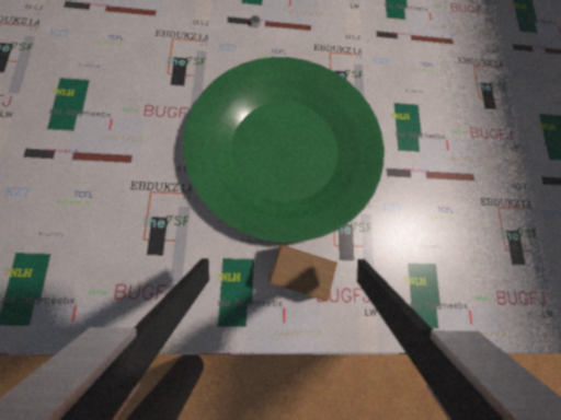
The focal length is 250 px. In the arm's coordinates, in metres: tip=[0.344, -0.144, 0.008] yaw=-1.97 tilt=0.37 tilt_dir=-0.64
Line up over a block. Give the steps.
Block: at (302, 272)
Where the gripper would land: (279, 268)
Error right in the image ~ 0.017 m
Error up in the image ~ -0.002 m
Image right, in the arm's axes = (cos(yaw), sin(yaw)) = (cos(-1.97), sin(-1.97)) = (-0.389, -0.921)
Image up, in the arm's axes = (-sin(yaw), cos(yaw)) = (0.921, -0.389)
Move = error right * image right + error up * image up = 0.017 * (-0.389, -0.921) + (-0.002) * (0.921, -0.389) = (-0.008, -0.015) m
New position = tip + move = (0.344, -0.144) + (-0.008, -0.015) = (0.336, -0.159) m
Length of the move = sqrt((-0.008)**2 + (-0.015)**2) = 0.017 m
Lined up to begin with (within 0.02 m)? 0.017 < 0.02, so yes
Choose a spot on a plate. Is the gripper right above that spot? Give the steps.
Plate: at (284, 149)
Where the gripper would land: (279, 268)
Error right in the image ~ 0.006 m
Error up in the image ~ 0.108 m
Image right, in the arm's axes = (cos(yaw), sin(yaw)) = (cos(-1.97), sin(-1.97)) = (-0.389, -0.921)
Image up, in the arm's axes = (-sin(yaw), cos(yaw)) = (0.921, -0.389)
Move = error right * image right + error up * image up = 0.006 * (-0.389, -0.921) + 0.108 * (0.921, -0.389) = (0.097, -0.048) m
New position = tip + move = (0.344, -0.144) + (0.097, -0.048) = (0.441, -0.192) m
Length of the move = sqrt(0.097**2 + (-0.048)**2) = 0.108 m
Lined up (within 0.02 m)? 0.108 >= 0.02, so no
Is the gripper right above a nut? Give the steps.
Nut: at (255, 23)
Where the gripper would land: (279, 268)
Error right in the image ~ -0.024 m
Error up in the image ~ 0.246 m
Image right, in the arm's axes = (cos(yaw), sin(yaw)) = (cos(-1.97), sin(-1.97)) = (-0.389, -0.921)
Image up, in the arm's axes = (-sin(yaw), cos(yaw)) = (0.921, -0.389)
Move = error right * image right + error up * image up = -0.024 * (-0.389, -0.921) + 0.246 * (0.921, -0.389) = (0.236, -0.074) m
New position = tip + move = (0.344, -0.144) + (0.236, -0.074) = (0.580, -0.218) m
Length of the move = sqrt(0.236**2 + (-0.074)**2) = 0.247 m
Lined up (within 0.02 m)? 0.247 >= 0.02, so no
